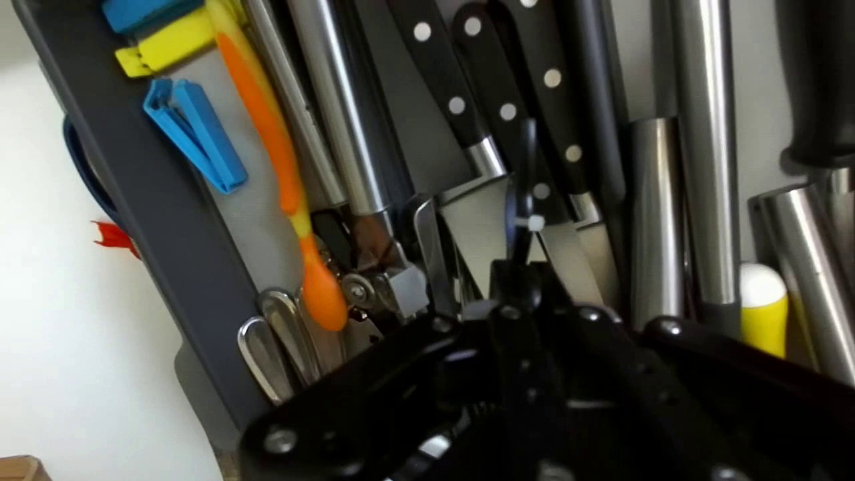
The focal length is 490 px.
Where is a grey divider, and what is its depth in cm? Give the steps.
Location: (161, 198)
Opposite edges: (126, 222), (203, 188)
Span in the image = √((203 − 126)² + (222 − 188)²) = 84 px
Real span ≈ 4.3 cm
Distance = focal length × real span ÷ span in the image = 490 × 4.3 ÷ 84 = 25.1 cm
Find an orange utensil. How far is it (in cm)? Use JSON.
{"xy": [322, 291], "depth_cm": 23.4}
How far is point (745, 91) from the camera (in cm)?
21.0
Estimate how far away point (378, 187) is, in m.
0.20
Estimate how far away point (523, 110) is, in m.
0.21
